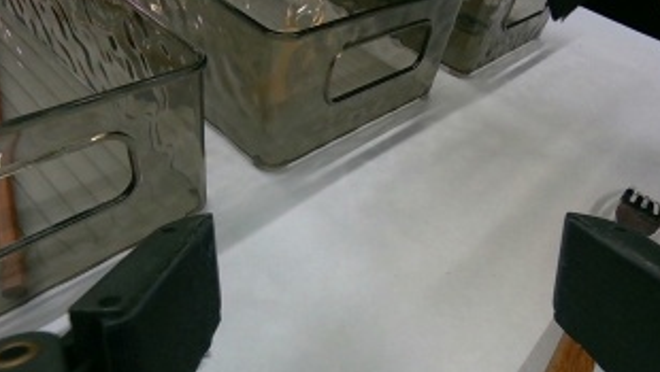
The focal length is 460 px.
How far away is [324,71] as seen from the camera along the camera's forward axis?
8.74 inches

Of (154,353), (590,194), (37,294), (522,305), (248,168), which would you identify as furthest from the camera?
(590,194)

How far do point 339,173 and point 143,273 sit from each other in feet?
0.60

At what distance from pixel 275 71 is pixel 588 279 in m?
0.16

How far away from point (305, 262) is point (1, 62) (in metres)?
0.21

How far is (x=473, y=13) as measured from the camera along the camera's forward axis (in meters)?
0.33

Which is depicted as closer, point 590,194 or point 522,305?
point 522,305

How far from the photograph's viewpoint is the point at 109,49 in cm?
22.6

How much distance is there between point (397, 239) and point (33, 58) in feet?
0.77

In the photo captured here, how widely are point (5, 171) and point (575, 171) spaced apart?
0.964 ft

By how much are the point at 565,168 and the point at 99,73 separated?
0.28 m

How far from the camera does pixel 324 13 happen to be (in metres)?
0.37

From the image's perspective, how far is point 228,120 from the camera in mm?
244

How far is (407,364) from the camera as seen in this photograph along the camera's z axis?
6.95 inches

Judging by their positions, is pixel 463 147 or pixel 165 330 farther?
pixel 463 147

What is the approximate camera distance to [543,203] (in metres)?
0.26

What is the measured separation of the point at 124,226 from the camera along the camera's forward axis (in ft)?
0.60

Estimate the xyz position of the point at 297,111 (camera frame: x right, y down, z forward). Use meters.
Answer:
(-0.016, -0.036, 0.226)

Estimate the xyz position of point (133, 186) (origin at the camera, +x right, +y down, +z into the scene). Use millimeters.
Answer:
(-73, 0, 175)

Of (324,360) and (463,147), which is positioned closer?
(324,360)

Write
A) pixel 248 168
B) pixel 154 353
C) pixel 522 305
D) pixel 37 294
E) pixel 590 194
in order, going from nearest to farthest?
pixel 154 353 < pixel 37 294 < pixel 522 305 < pixel 248 168 < pixel 590 194

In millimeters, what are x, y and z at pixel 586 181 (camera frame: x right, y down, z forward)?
(161, -3, 282)

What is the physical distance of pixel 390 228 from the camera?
0.23 metres
